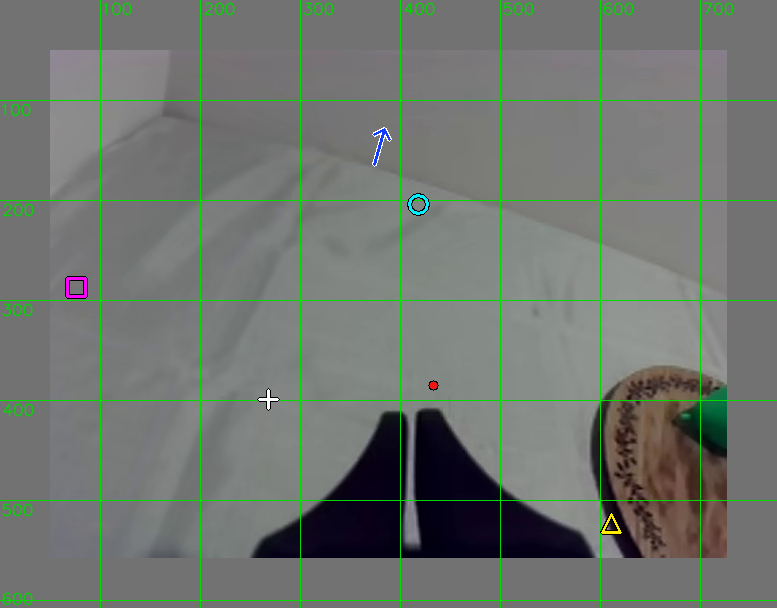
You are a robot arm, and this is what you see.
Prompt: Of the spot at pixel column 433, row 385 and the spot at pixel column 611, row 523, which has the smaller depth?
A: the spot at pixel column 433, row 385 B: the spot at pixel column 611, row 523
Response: B: the spot at pixel column 611, row 523

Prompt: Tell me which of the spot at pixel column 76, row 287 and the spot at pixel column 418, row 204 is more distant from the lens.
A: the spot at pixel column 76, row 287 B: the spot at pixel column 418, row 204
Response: B: the spot at pixel column 418, row 204

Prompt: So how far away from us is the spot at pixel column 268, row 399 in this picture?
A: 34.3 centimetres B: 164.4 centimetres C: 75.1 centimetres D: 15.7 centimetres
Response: A: 34.3 centimetres

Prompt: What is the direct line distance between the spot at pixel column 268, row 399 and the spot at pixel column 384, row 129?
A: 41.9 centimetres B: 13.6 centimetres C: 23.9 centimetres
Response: A: 41.9 centimetres

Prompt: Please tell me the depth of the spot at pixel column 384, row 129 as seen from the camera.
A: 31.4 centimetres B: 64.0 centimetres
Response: B: 64.0 centimetres

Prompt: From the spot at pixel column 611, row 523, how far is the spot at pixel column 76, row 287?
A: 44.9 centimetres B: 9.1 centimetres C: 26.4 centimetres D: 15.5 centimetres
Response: A: 44.9 centimetres

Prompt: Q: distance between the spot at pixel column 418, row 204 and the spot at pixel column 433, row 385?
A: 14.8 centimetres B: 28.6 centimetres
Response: B: 28.6 centimetres

